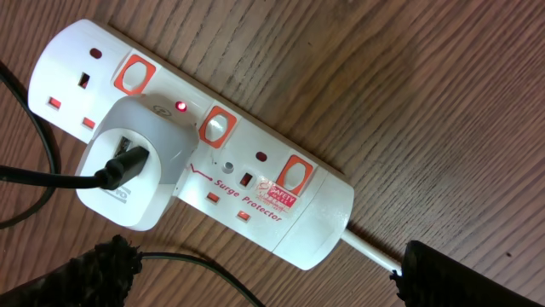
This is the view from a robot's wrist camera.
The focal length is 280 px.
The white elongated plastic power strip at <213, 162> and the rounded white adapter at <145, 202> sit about 4 cm from each other.
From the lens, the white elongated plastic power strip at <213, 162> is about 16 cm away.
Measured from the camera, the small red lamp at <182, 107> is 16 cm away.
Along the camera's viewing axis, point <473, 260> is 20 cm out.
